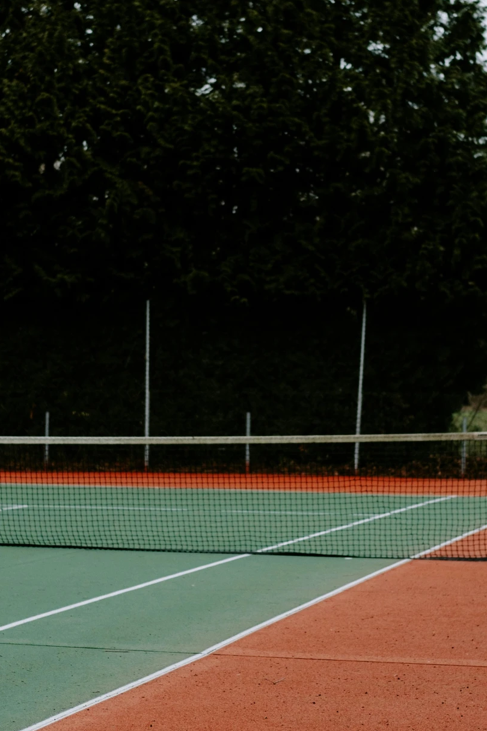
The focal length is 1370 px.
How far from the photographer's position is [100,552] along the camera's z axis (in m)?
12.0

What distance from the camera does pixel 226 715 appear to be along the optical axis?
240 inches

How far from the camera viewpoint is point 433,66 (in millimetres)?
20091

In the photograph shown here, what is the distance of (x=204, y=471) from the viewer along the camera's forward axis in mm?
20557

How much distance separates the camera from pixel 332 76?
20.1 meters

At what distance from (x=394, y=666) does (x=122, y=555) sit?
4.91 meters

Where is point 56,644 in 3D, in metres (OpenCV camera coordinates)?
(-1.06, 1.57, 7.77)

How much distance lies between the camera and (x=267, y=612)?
8.92m

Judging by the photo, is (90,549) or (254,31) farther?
(254,31)

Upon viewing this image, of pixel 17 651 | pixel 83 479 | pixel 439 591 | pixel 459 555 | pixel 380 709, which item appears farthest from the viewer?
pixel 83 479

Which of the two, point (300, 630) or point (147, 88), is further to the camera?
point (147, 88)

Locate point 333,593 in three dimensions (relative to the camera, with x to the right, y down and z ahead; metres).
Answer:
(0.63, 1.60, 9.69)

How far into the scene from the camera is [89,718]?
601 centimetres

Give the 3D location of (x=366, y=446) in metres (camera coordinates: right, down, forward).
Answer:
(1.83, 1.21, 20.52)

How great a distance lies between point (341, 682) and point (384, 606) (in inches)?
92.0

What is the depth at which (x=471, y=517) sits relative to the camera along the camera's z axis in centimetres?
1504

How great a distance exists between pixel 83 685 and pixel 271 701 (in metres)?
0.95

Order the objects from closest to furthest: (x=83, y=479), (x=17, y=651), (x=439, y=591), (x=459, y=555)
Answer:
(x=17, y=651) → (x=439, y=591) → (x=459, y=555) → (x=83, y=479)

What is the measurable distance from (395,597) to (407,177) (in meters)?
11.1

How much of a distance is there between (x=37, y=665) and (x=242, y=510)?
28.8 feet

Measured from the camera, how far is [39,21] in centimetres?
2117

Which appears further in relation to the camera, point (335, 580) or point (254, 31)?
point (254, 31)

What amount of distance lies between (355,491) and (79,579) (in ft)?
27.6
